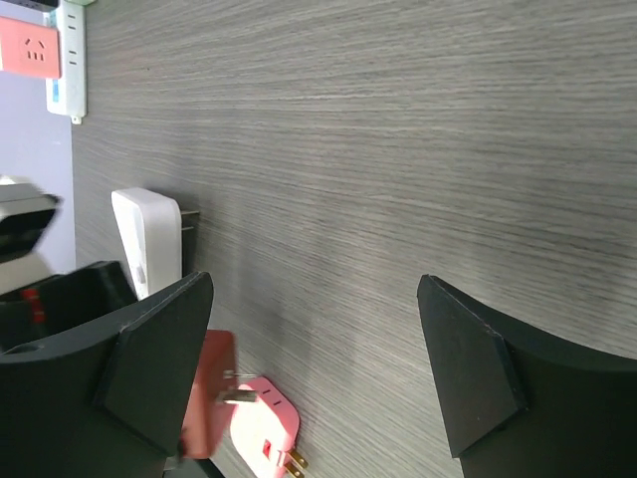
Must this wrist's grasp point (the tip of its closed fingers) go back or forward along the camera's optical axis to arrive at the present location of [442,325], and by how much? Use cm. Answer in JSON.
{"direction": "back", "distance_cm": 2.8}

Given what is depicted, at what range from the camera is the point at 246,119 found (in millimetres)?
287

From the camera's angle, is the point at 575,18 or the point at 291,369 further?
the point at 291,369

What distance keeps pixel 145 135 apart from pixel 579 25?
390 mm

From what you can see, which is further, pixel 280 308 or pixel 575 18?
pixel 280 308

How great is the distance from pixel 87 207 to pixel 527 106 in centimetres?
60.3

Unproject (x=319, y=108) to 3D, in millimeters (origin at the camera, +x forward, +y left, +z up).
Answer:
(235, 0, 79)

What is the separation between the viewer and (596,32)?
0.454 feet

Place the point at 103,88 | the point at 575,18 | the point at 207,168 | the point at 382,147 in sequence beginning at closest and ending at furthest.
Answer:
the point at 575,18 → the point at 382,147 → the point at 207,168 → the point at 103,88

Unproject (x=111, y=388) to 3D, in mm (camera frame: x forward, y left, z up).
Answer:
(80, 43, -31)

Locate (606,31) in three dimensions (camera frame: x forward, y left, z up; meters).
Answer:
(0.137, -0.101, 0.073)

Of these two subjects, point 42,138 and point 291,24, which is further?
point 42,138

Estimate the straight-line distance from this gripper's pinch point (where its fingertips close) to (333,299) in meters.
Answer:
0.093

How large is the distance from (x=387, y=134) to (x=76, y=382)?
17.5cm

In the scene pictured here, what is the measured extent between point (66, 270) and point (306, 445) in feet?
1.956

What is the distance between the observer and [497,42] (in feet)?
0.531

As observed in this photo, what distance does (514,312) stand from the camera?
16.6 centimetres

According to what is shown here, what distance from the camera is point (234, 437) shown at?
11.93 inches

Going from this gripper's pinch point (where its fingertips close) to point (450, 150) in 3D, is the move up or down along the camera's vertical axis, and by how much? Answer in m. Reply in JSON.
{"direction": "up", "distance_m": 0.059}

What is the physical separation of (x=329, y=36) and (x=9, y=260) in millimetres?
226

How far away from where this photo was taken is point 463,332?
0.104 metres

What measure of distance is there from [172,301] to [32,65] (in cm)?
54.1

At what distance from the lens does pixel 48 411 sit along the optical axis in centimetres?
6.2

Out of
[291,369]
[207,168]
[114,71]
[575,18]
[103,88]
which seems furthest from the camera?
[103,88]

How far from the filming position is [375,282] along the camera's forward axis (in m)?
0.216

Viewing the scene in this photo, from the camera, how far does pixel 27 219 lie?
0.702 ft

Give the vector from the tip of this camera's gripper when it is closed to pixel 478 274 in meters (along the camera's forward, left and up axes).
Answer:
(0.027, -0.074, 0.002)
